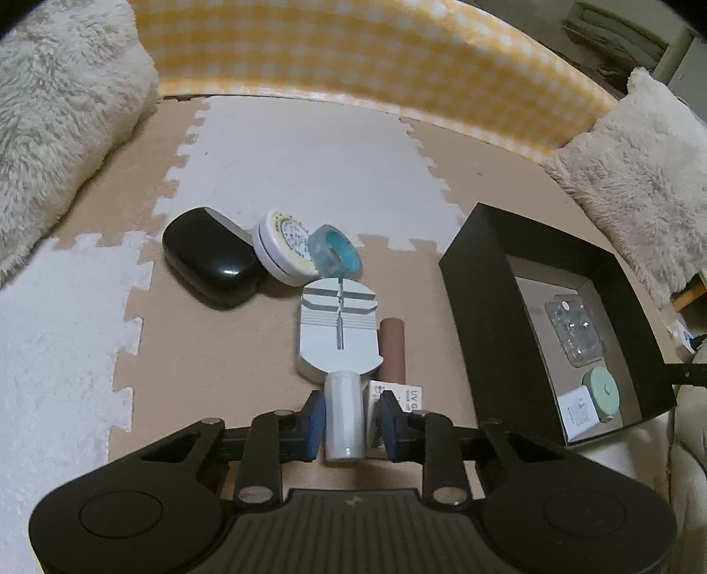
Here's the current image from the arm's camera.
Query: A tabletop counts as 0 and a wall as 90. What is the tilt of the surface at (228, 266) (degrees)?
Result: 17°
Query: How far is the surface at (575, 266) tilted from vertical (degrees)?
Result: 3°
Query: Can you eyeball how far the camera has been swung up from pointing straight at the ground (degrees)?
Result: 40°
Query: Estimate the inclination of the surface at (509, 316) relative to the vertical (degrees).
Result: 0°
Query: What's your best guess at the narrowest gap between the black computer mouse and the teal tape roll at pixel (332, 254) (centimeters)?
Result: 3.1 cm
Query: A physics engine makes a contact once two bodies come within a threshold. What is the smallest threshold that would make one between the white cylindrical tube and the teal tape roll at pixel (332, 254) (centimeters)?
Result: 7.0 cm
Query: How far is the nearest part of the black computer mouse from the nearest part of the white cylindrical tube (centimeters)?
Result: 7.1 cm
